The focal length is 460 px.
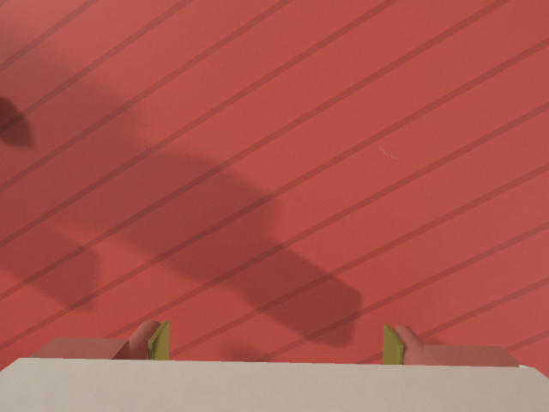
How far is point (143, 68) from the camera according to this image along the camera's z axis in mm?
142

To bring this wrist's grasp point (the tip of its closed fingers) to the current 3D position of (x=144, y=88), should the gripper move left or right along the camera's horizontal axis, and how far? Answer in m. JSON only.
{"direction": "left", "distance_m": 0.041}

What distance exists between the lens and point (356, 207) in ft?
0.465

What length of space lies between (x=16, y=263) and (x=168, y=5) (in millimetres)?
103

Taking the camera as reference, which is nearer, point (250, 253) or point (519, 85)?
point (519, 85)

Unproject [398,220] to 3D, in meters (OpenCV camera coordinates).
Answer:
(0.038, 0.004, 0.141)

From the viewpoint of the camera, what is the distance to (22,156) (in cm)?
15.3

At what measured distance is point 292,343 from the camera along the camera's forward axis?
154mm

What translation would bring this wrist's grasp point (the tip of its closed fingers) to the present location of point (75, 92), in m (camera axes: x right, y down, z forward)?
(-0.064, -0.083, 0.008)

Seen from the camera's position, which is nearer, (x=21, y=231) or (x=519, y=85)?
(x=519, y=85)

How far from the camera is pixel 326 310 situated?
150mm

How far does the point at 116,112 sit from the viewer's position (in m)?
0.146

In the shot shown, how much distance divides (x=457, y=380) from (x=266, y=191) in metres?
0.082

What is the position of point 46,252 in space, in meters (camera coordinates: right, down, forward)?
(-0.079, 0.016, 0.159)

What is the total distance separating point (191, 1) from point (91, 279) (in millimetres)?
98

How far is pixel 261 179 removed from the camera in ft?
0.473

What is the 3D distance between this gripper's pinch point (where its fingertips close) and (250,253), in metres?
0.034

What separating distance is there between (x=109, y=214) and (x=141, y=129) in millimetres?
31

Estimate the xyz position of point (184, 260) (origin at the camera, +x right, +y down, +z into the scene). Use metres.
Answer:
(-0.030, 0.018, 0.153)

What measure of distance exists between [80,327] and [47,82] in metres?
0.085

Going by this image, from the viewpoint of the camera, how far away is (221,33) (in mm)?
137

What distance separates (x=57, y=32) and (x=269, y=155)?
7.7 centimetres

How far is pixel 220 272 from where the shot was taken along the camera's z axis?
15.2cm
